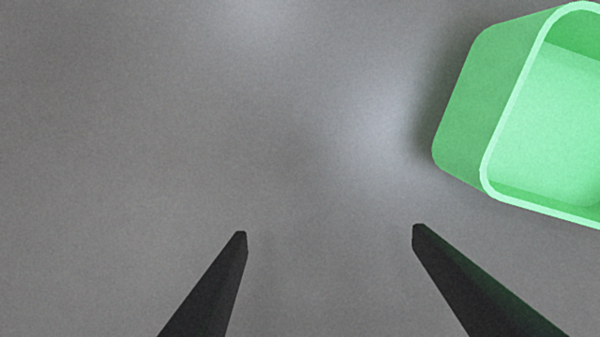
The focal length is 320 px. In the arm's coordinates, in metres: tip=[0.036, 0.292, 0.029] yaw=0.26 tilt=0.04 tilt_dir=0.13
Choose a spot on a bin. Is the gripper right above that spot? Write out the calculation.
Bin: pixel (541, 116)
Where the gripper would land: (313, 182)
Error right in the picture ≈ 0.149 m
Error up in the picture ≈ 0.037 m
Picture right, in the arm's axes = (cos(yaw), sin(yaw)) = (cos(0.26), sin(0.26)) = (0.966, 0.257)
Picture up, in the arm's axes = (-sin(yaw), cos(yaw)) = (-0.257, 0.966)
Move = error right · picture right + error up · picture up = 0.149 · (0.966, 0.257) + 0.037 · (-0.257, 0.966) = (0.134, 0.074) m
New position = tip + move = (0.036, 0.292) + (0.134, 0.074) = (0.170, 0.366) m
Distance to move = √(0.134² + 0.074²) = 0.153 m
Lined up (within 0.02 m)? 0.153 ≥ 0.02, so no
